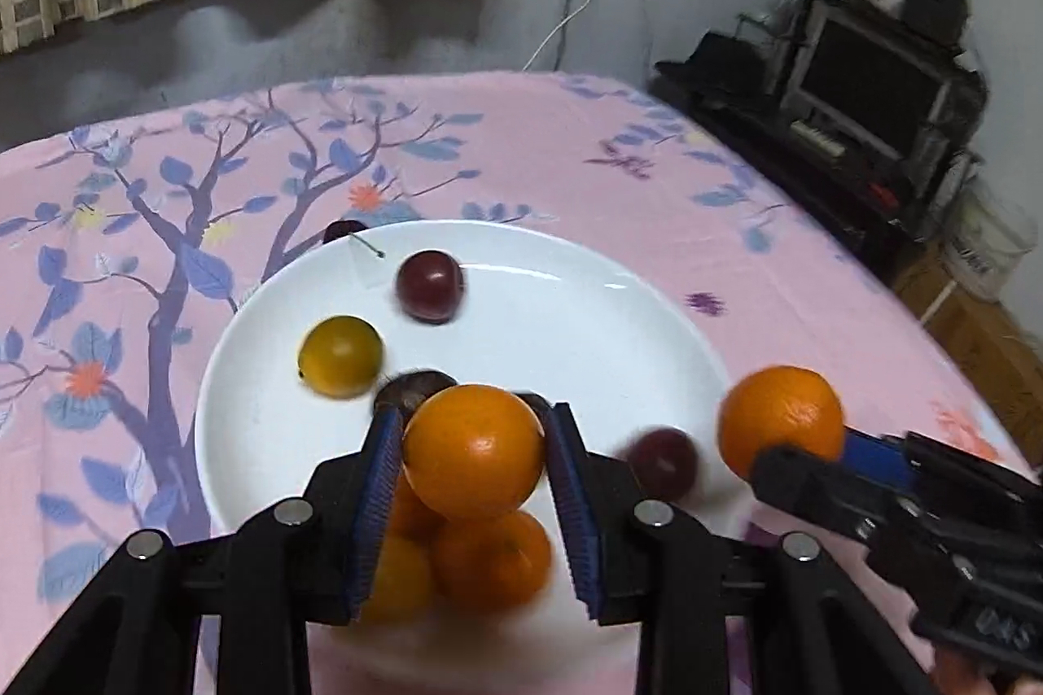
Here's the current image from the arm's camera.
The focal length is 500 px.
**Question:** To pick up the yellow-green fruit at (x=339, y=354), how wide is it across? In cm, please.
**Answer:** Approx. 4.0 cm

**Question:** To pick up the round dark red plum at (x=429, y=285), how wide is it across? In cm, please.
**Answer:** Approx. 3.7 cm

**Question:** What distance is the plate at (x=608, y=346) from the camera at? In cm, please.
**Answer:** Approx. 27.8 cm

